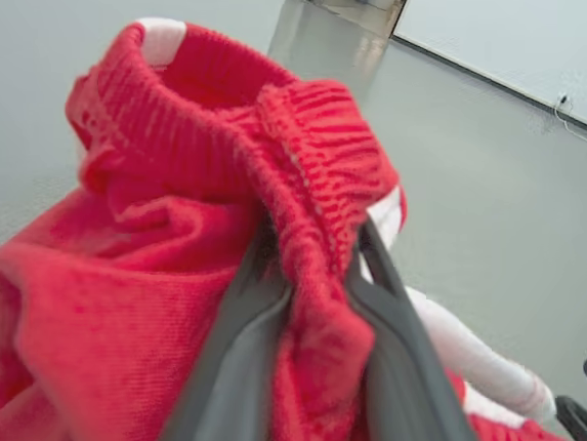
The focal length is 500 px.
The spot at pixel x=234, y=76 sits 5 inches from the camera.
The estimated depth of the spot at pixel x=10, y=22 from the camera is 25 inches.
Seen from the camera, the spot at pixel x=41, y=69 lies at a depth of 28 inches.
Along the camera's viewing axis, the spot at pixel x=44, y=75 is 28 inches out.
